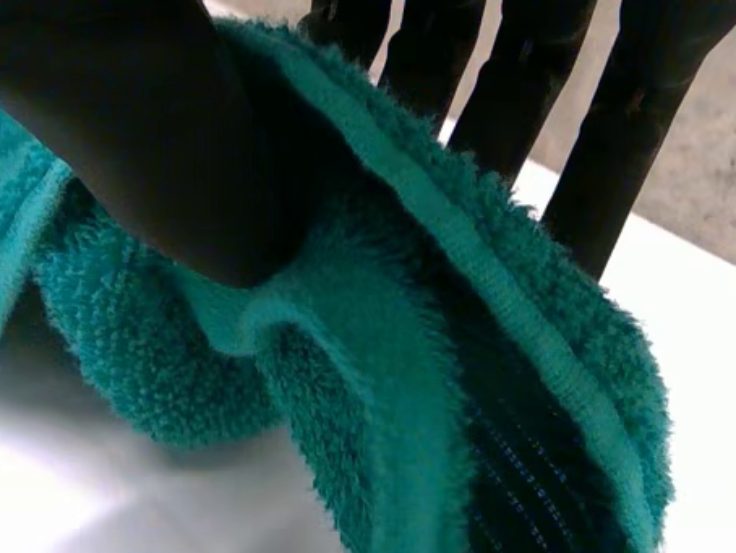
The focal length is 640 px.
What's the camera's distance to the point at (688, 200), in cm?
56.6
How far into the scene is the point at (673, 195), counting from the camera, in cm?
57.1
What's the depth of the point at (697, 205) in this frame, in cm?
56.2
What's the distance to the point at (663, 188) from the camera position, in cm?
57.4
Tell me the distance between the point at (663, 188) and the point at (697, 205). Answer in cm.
3.2
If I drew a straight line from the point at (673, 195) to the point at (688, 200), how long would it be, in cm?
1.3
